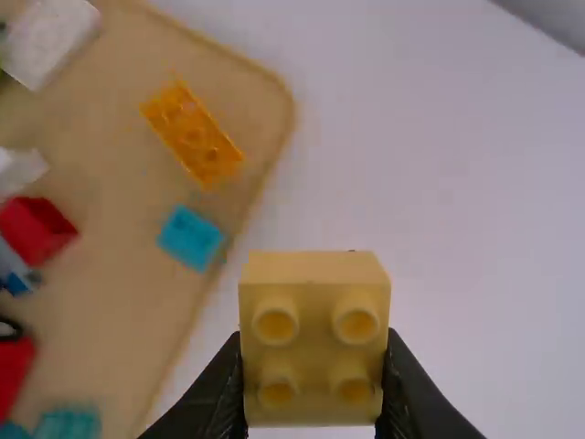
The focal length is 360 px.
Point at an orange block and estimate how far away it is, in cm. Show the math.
Pixel: (175, 113)
Opposite edges: (159, 94), (226, 175)
Apparent span = sqrt((226 - 159)^2 + (175 - 94)^2) = 105 px
Actual span ≈ 6.4 cm
Depth = focal length * actual span / apparent span = 360 * 6.4 / 105 = 21.9 cm
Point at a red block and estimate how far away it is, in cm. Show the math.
Pixel: (35, 229)
Opposite edges: (12, 246), (54, 206)
Apparent span = sqrt((54 - 12)^2 + (246 - 206)^2) = 58 px
Actual span ≈ 3.3 cm
Depth = focal length * actual span / apparent span = 360 * 3.3 / 58 = 20.5 cm
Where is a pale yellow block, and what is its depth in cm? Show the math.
Pixel: (315, 306)
Opposite edges: (242, 339), (387, 337)
Apparent span = sqrt((387 - 242)^2 + (339 - 337)^2) = 145 px
Actual span ≈ 3.4 cm
Depth = focal length * actual span / apparent span = 360 * 3.4 / 145 = 8.4 cm
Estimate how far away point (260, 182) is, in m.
0.24
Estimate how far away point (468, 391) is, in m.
0.25
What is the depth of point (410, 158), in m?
0.25
